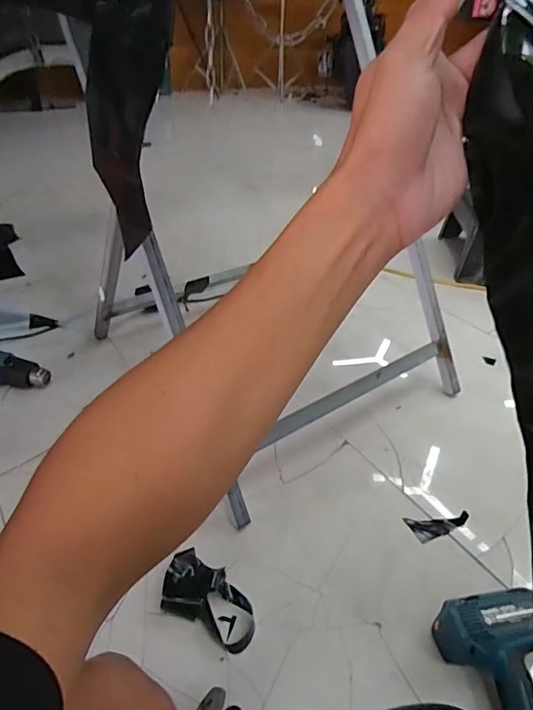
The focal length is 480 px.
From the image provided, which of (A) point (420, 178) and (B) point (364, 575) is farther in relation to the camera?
(B) point (364, 575)

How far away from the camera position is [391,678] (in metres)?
0.61

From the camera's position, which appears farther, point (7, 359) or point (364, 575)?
point (7, 359)

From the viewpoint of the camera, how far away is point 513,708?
566mm

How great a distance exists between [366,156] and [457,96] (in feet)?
0.26

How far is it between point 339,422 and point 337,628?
0.41 m

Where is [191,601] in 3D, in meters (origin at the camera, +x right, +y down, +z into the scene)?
(-0.105, 0.345, 0.671)

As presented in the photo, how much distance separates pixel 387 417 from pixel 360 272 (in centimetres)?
81.7

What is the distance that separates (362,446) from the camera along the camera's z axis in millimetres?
948

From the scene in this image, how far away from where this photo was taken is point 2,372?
1019 millimetres

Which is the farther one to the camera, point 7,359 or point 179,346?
point 7,359

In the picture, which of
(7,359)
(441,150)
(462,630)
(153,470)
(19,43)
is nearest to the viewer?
(153,470)

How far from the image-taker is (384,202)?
0.22m

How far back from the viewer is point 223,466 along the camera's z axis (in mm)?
229

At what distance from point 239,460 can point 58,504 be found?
83mm

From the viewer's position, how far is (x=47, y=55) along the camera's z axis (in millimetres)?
1346

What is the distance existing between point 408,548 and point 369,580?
0.09 metres

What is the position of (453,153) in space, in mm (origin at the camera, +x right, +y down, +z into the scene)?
(97, -104, 249)

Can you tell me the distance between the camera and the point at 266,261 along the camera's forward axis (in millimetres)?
229

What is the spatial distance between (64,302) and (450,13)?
1.27 meters

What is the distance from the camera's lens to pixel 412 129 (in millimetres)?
212

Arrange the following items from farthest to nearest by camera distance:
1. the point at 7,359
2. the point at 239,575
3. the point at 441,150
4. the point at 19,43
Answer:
the point at 19,43, the point at 7,359, the point at 239,575, the point at 441,150

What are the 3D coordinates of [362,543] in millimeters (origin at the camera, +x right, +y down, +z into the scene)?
(156, 304, 775)
